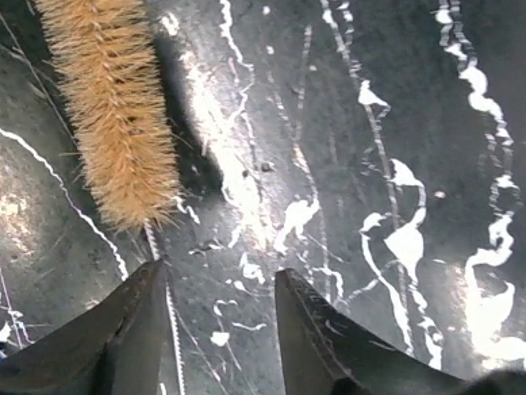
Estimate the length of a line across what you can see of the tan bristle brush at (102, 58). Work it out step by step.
Actual size ≈ 2.6 cm
Edges: (59, 74), (152, 41)
Size in the image = sqrt((152 - 59)^2 + (74 - 41)^2) = 99 px
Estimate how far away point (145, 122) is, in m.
0.146
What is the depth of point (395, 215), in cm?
19.7
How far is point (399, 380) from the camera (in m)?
0.070
